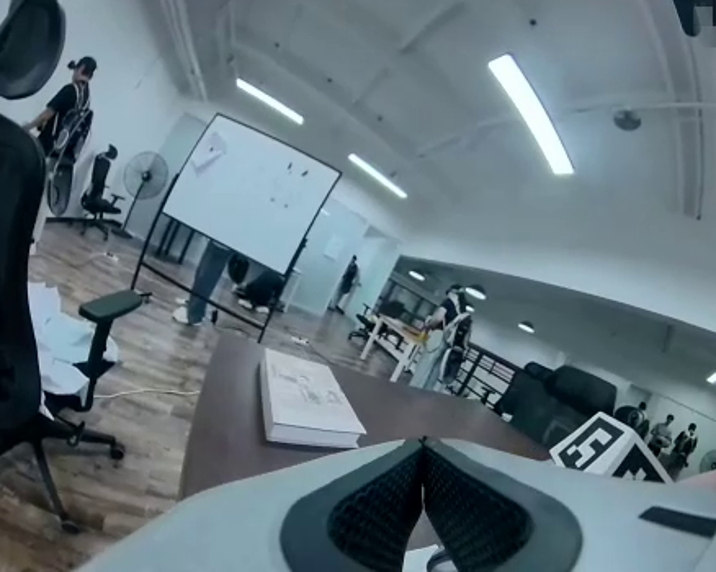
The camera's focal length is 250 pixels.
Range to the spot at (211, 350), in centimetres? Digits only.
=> 197.0
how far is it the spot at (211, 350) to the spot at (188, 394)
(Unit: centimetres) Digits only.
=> 67.8
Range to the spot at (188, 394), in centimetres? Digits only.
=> 132.9
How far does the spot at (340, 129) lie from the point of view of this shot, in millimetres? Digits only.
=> 4580
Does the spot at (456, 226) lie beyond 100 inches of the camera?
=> Yes
